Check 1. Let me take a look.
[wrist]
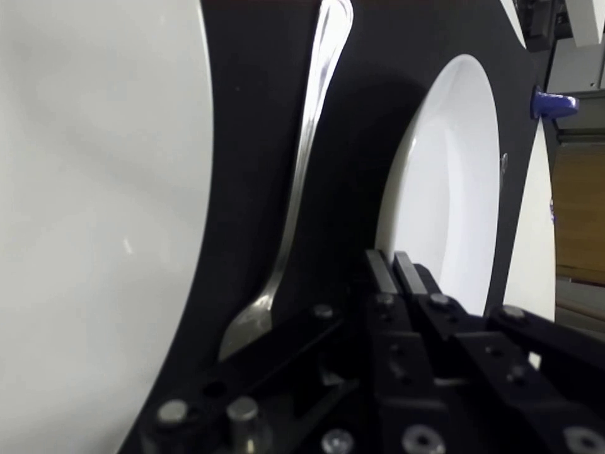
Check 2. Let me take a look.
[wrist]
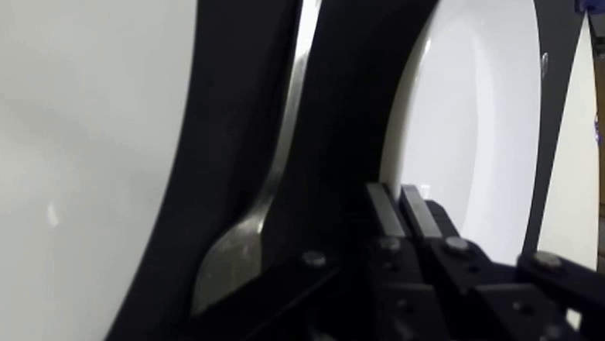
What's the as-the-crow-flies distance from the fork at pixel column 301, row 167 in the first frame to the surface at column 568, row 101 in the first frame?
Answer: Best guess: 35 centimeters.
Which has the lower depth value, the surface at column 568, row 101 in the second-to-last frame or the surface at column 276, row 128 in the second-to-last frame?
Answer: The surface at column 276, row 128 in the second-to-last frame is closest.
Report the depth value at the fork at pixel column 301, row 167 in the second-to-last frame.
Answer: Around 16 centimeters.
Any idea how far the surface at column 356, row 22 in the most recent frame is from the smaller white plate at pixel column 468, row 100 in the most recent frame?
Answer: Around 11 centimeters.
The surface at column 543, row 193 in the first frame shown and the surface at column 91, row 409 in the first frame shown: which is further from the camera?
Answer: The more distant is the surface at column 543, row 193 in the first frame shown.
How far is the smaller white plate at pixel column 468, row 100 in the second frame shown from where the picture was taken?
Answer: Roughly 26 centimeters from the viewpoint.
